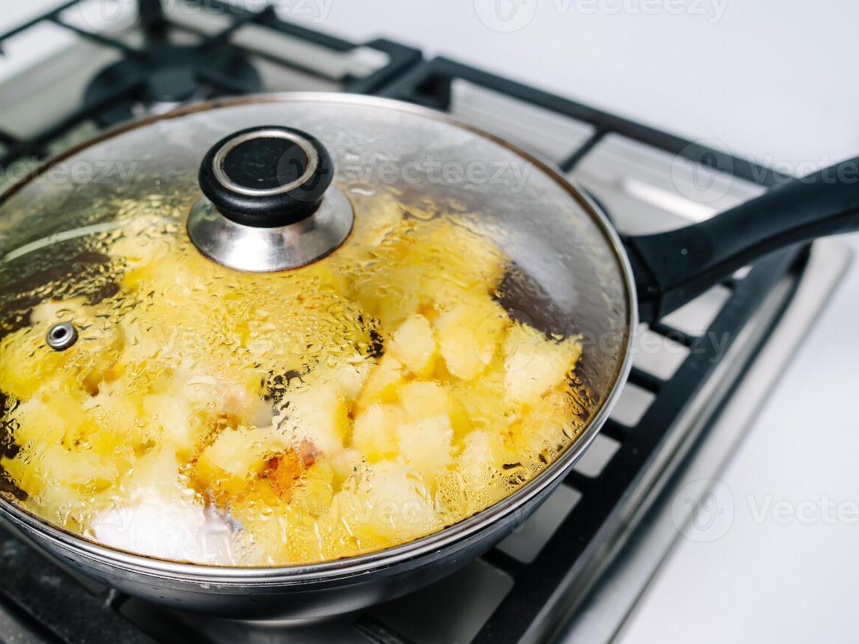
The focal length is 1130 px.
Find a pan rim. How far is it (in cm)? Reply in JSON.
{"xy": [277, 572], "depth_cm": 38.6}
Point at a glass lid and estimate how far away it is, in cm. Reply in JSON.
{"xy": [273, 330], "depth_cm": 42.7}
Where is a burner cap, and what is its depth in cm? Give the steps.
Location: (168, 79)
Edges: (85, 99), (249, 62)
Size in pixels = √((249 − 85)² + (99 − 62)²) = 168 px
True size ≈ 11.2 cm
Depth = focal length × true size ÷ size in pixels = 1130 × 11.2 ÷ 168 = 75.3 cm
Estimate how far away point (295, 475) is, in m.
0.409
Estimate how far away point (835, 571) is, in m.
0.525
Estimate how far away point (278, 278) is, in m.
0.440
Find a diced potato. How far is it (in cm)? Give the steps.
Location: (536, 362)
Edges: (507, 390), (571, 339)
Size in pixels = √((571 − 507)² + (390 − 339)²) = 82 px
True size ≈ 3.2 cm
Depth = focal length × true size ÷ size in pixels = 1130 × 3.2 ÷ 82 = 44.1 cm
